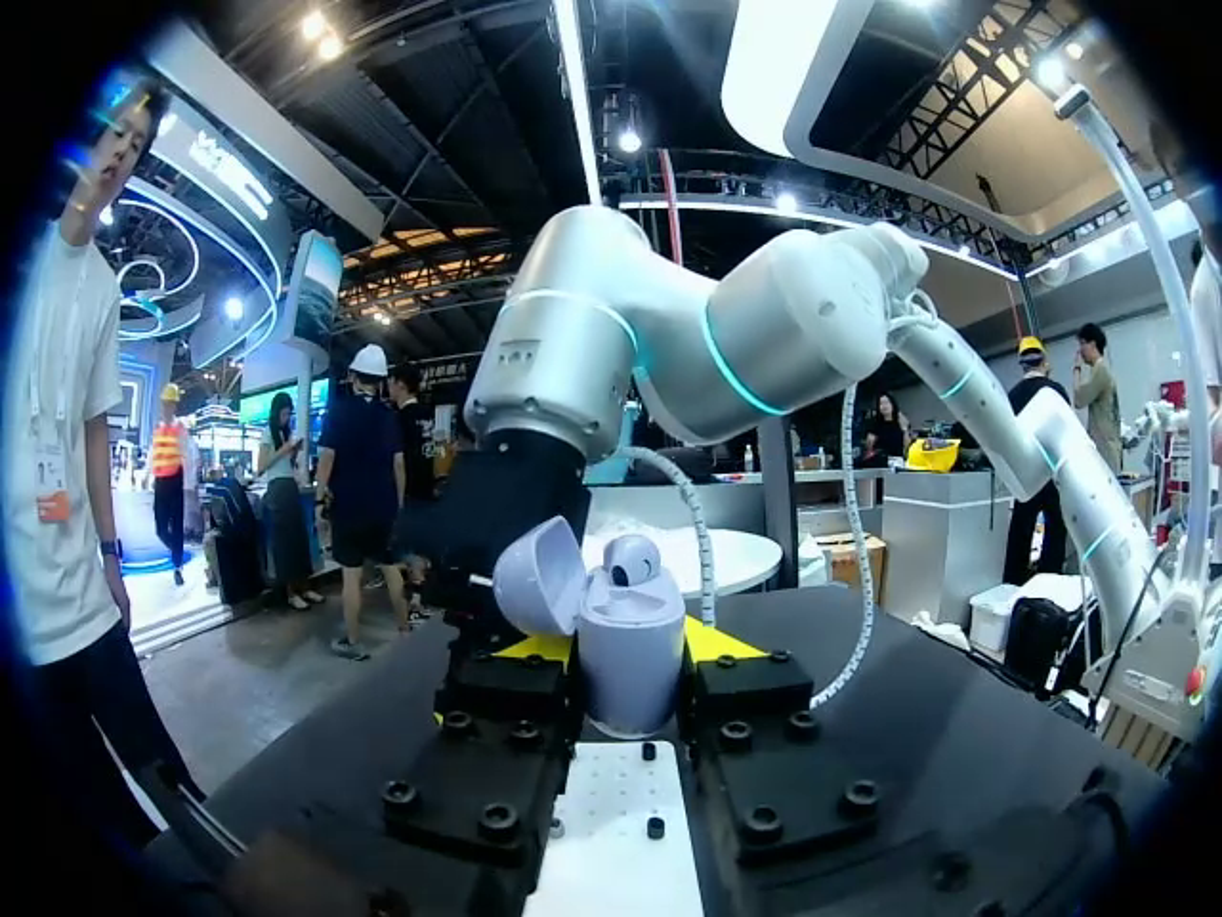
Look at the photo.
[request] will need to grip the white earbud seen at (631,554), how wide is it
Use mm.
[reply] 14 mm
